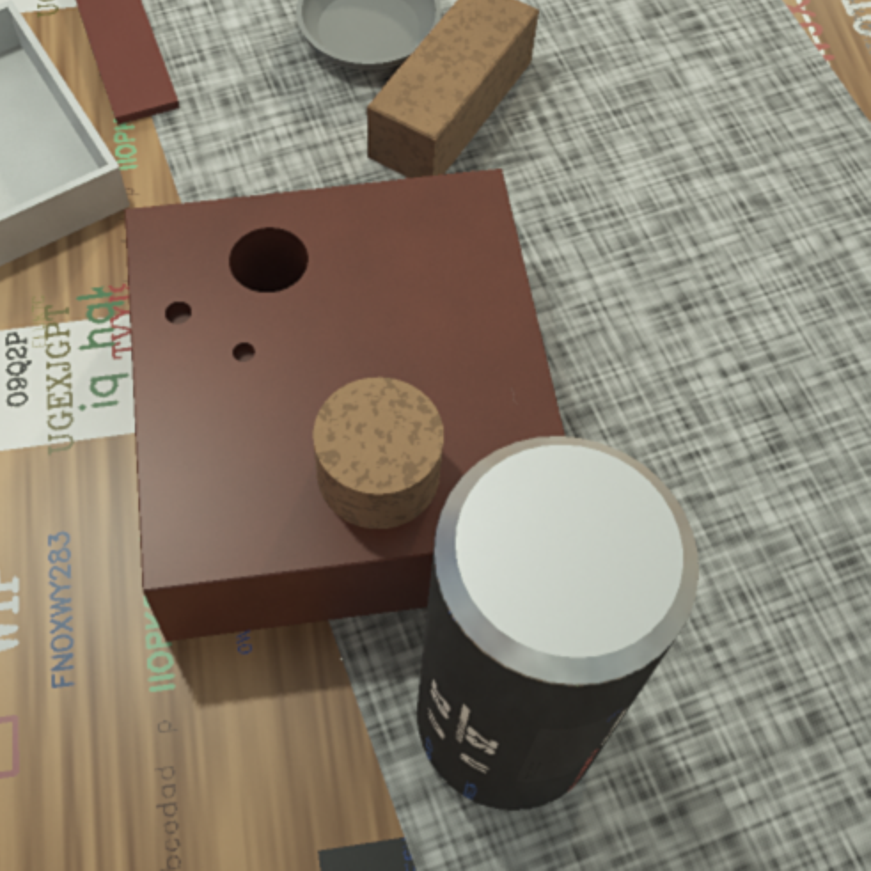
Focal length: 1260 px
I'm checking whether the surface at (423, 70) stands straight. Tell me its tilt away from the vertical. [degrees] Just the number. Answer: 90
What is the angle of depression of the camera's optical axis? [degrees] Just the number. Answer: 63
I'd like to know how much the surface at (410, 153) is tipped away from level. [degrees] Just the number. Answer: 90
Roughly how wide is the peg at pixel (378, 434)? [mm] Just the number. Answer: 35
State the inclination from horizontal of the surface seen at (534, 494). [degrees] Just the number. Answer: 0
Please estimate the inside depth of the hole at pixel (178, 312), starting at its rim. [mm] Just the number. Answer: 6
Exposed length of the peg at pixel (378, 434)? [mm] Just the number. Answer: 24
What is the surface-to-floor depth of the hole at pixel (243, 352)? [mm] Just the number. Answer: 5
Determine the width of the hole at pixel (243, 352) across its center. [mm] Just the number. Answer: 7
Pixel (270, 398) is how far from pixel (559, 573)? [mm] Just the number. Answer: 143
